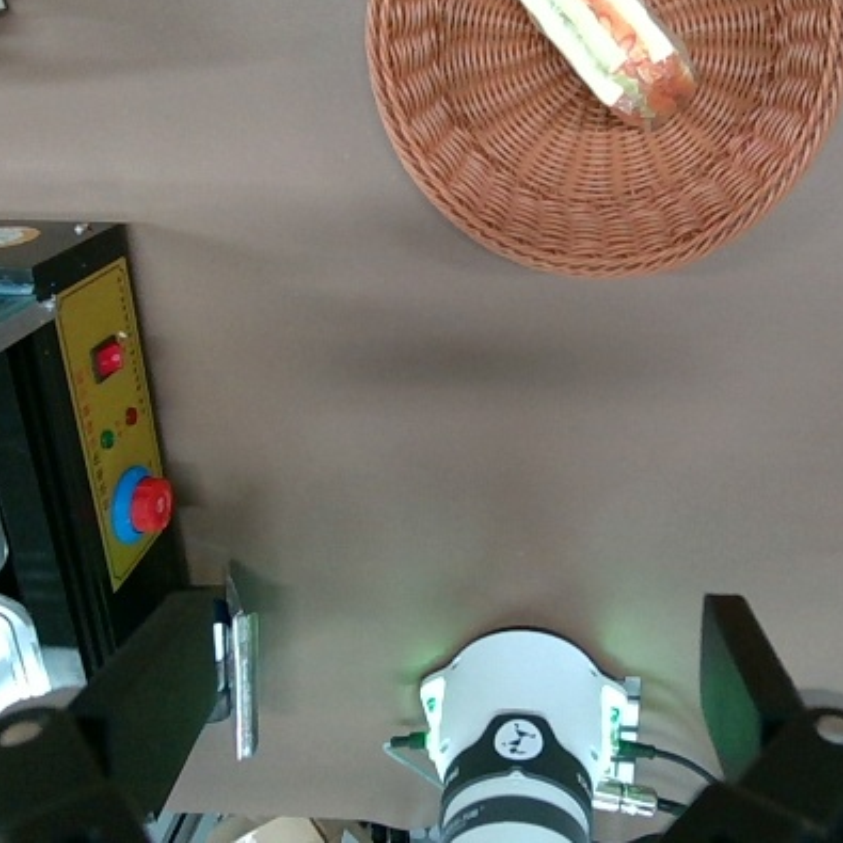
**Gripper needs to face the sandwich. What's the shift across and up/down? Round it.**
Right by 5 cm; up by 18 cm.

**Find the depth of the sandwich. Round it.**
45 cm.

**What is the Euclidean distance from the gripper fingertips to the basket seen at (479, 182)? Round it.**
43 cm.

